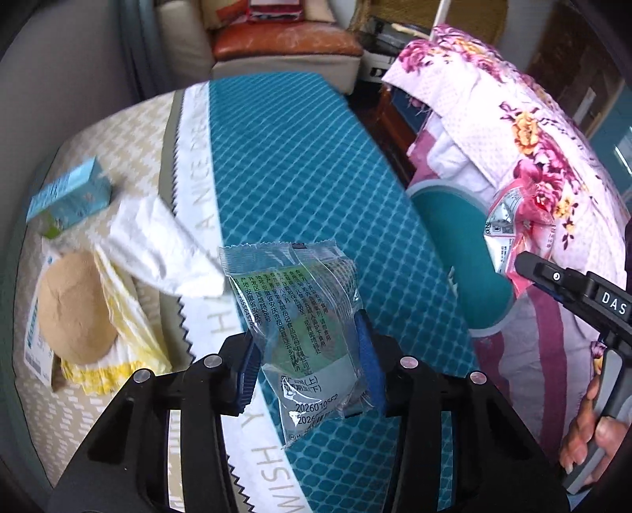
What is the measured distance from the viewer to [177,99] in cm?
28.8

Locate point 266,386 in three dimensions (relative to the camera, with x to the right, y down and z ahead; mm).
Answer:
(-29, 89, 148)

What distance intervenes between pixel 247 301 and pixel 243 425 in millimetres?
107

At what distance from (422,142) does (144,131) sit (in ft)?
2.121

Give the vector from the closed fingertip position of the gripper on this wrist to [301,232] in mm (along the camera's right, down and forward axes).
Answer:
(-6, -55, 72)

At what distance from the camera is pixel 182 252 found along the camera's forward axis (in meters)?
0.182

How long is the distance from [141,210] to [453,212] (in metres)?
0.447

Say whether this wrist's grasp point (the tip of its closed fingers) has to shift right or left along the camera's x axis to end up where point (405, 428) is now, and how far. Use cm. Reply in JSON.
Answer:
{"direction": "right", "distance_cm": 2.7}

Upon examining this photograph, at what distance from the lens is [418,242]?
0.208m

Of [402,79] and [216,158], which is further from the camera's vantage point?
[402,79]

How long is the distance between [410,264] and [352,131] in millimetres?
177

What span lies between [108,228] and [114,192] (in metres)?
0.051

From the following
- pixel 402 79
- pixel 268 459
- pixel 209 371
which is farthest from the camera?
pixel 402 79

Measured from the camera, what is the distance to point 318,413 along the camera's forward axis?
9.7cm

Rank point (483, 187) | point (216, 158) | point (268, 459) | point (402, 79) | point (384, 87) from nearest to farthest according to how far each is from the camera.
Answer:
point (268, 459)
point (216, 158)
point (483, 187)
point (402, 79)
point (384, 87)

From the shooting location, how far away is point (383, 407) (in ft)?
0.216

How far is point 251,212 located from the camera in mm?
207

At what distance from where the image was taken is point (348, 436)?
13.7 cm

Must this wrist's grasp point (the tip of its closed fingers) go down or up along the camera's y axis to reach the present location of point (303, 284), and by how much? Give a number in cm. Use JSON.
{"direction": "up", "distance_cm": 2.2}

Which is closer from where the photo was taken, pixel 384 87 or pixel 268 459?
pixel 268 459

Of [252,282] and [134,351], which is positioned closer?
[252,282]

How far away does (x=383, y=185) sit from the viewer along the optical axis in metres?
0.232

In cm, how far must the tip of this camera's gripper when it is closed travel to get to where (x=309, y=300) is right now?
2.4

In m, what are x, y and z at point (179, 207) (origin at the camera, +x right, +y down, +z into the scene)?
(-0.123, -0.047, 0.203)

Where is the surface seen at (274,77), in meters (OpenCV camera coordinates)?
(-0.059, -0.303, 0.327)

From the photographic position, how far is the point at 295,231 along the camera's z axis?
0.662 feet

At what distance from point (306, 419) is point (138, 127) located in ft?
1.320
